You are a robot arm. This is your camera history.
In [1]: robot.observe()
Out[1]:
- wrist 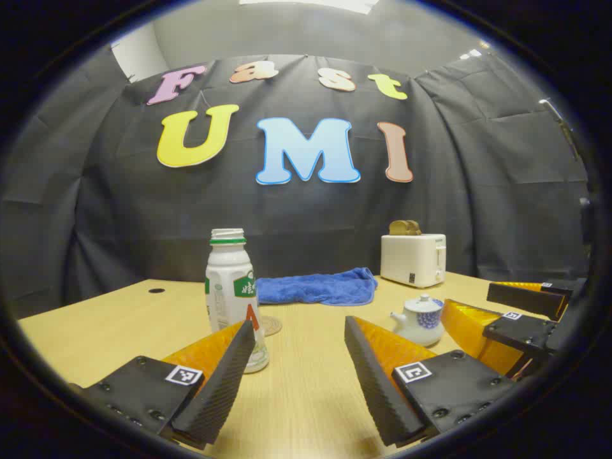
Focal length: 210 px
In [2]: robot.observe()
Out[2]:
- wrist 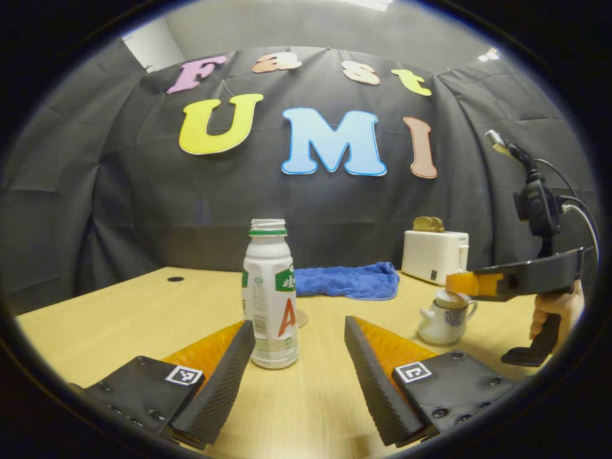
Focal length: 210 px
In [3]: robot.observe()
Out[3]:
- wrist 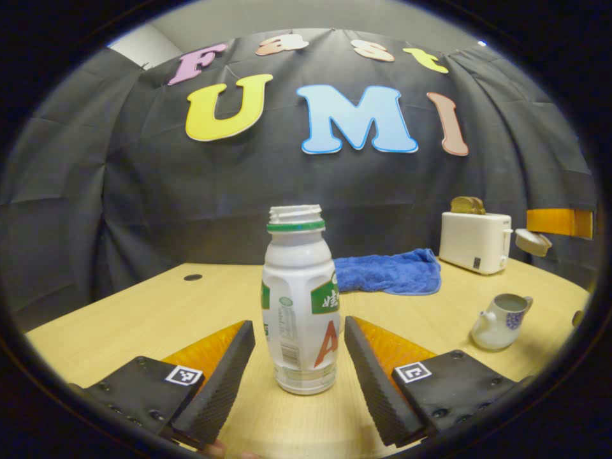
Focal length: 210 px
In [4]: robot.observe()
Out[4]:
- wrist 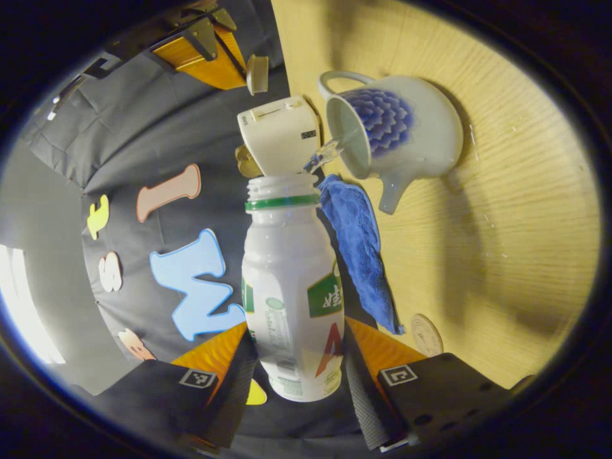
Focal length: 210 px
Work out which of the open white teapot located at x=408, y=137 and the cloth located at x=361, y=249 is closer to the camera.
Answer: the open white teapot
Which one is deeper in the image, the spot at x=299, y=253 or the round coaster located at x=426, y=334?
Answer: the round coaster located at x=426, y=334
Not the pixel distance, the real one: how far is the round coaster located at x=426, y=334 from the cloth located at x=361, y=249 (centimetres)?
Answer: 20.9 cm
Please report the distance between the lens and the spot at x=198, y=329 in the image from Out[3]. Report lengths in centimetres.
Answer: 26.2 cm
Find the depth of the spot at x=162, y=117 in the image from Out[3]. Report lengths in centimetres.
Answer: 57.2 cm
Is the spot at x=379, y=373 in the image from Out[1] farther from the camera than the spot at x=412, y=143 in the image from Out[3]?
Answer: no
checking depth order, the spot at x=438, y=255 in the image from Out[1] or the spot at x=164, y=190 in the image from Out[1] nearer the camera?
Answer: the spot at x=438, y=255 in the image from Out[1]
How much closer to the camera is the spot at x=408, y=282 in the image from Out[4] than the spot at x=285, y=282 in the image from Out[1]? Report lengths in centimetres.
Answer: 26.5 cm
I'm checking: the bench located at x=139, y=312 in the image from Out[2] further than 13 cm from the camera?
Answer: yes
